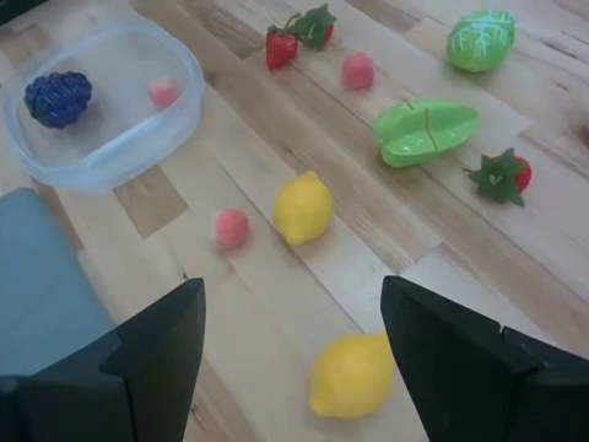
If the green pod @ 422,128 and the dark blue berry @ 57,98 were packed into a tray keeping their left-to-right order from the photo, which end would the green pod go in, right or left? right
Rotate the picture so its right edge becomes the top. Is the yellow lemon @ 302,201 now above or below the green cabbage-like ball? below
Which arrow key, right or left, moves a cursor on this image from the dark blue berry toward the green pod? right
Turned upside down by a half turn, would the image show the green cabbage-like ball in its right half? no
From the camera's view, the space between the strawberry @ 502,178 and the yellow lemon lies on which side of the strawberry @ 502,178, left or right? left
